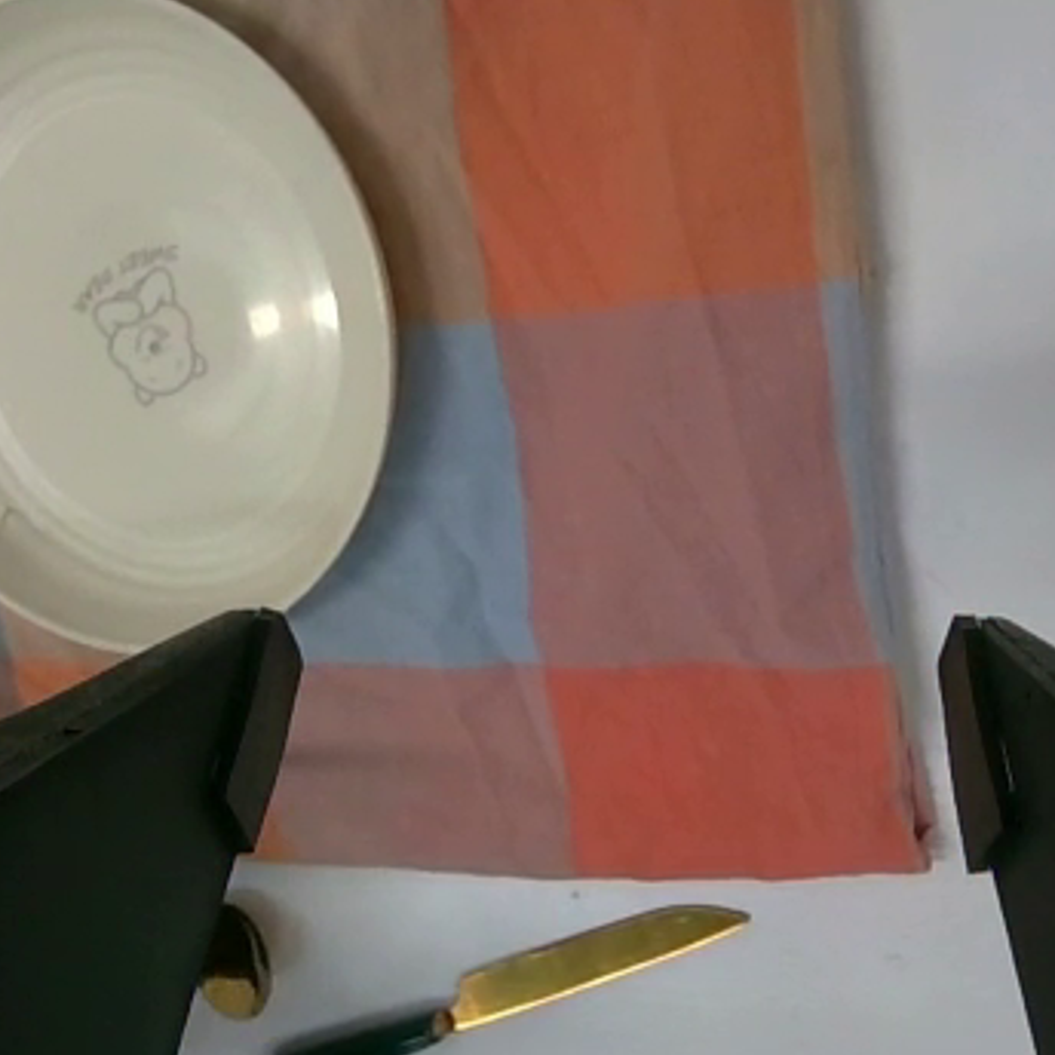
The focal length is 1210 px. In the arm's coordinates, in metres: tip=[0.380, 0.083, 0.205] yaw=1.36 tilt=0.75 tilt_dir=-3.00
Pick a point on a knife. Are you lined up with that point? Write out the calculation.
Knife: pixel (513, 992)
Going straight down, the gripper lands at: (846, 452)
Gap right in the image: about -0.105 m
Gap up in the image: about -0.186 m
Image right, in the arm's axes = (cos(yaw), sin(yaw)) = (cos(1.36), sin(1.36)) = (0.209, 0.978)
Image up, in the arm's axes = (-sin(yaw), cos(yaw)) = (-0.978, 0.209)
Move = gap right * image right + gap up * image up = -0.105 * (0.209, 0.978) + (-0.186) * (-0.978, 0.209) = (0.160, -0.142) m
Target = tip + move = (0.380, 0.083) + (0.160, -0.142) = (0.540, -0.059) m
Length of the move = sqrt(0.160^2 + (-0.142)^2) = 0.214 m
Lined up (within 0.02 m)? 0.214 >= 0.02, so no
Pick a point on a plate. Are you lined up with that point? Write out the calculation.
Plate: pixel (115, 314)
Going straight down, the gripper lands at: (846, 452)
Gap right in the image: about -0.232 m
Gap up in the image: about 0.032 m
Image right, in the arm's axes = (cos(yaw), sin(yaw)) = (cos(1.36), sin(1.36)) = (0.209, 0.978)
Image up, in the arm's axes = (-sin(yaw), cos(yaw)) = (-0.978, 0.209)
Move = gap right * image right + gap up * image up = -0.232 * (0.209, 0.978) + 0.032 * (-0.978, 0.209) = (-0.080, -0.220) m
Target = tip + move = (0.380, 0.083) + (-0.080, -0.220) = (0.300, -0.137) m
Length of the move = sqrt((-0.080)^2 + (-0.220)^2) = 0.234 m
Lined up (within 0.02 m)? 0.234 >= 0.02, so no
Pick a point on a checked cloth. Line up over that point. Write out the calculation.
Checked cloth: pixel (633, 222)
Going straight down, the gripper lands at: (846, 452)
Gap right in the image: about -0.057 m
Gap up in the image: about 0.058 m
Image right, in the arm's axes = (cos(yaw), sin(yaw)) = (cos(1.36), sin(1.36)) = (0.209, 0.978)
Image up, in the arm's axes = (-sin(yaw), cos(yaw)) = (-0.978, 0.209)
Move = gap right * image right + gap up * image up = -0.057 * (0.209, 0.978) + 0.058 * (-0.978, 0.209) = (-0.069, -0.044) m
Target = tip + move = (0.380, 0.083) + (-0.069, -0.044) = (0.311, 0.039) m
Length of the move = sqrt((-0.069)^2 + (-0.044)^2) = 0.082 m
Already lined up (within 0.02 m)? 0.082 >= 0.02, so no
